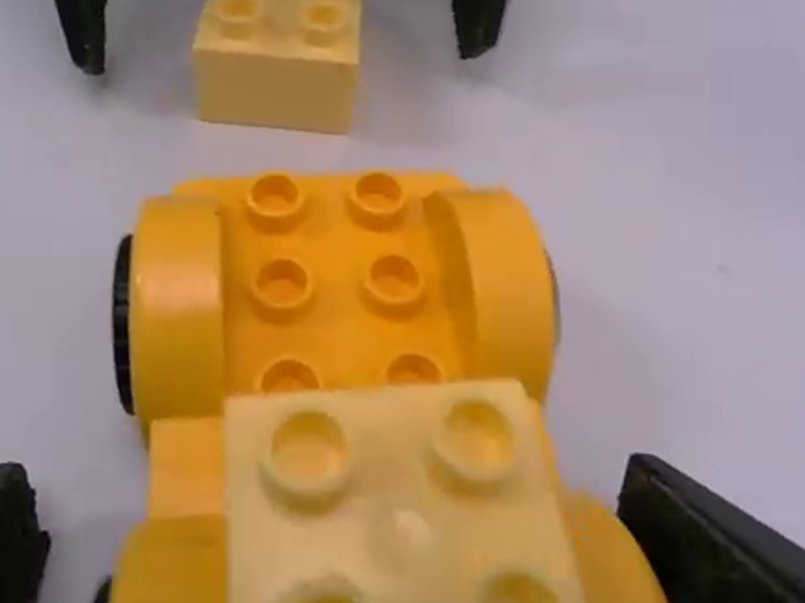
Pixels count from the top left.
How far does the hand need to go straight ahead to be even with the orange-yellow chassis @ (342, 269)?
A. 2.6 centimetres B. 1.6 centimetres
A

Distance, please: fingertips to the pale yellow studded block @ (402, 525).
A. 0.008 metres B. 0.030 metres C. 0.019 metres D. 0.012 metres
B

